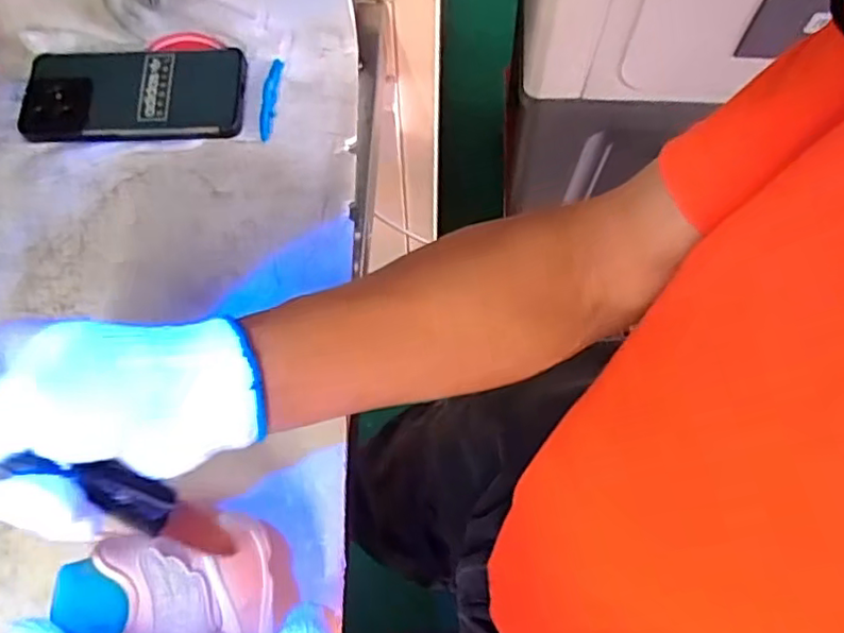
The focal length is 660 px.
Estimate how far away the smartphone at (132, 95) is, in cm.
50.8
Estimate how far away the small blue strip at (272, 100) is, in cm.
52.0
